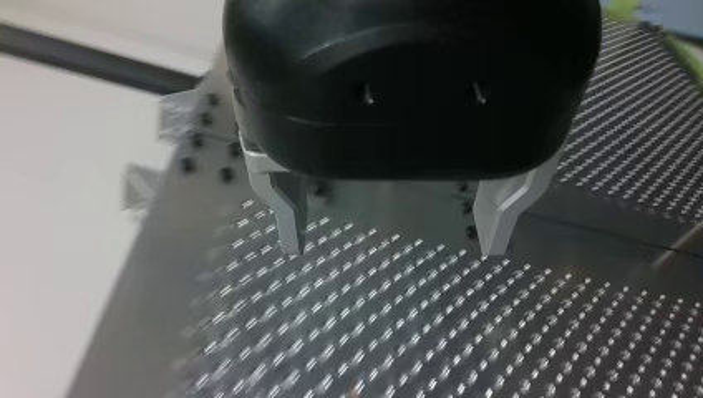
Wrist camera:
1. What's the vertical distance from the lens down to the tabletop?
0.278 metres.
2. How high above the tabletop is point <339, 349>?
0.000 metres.
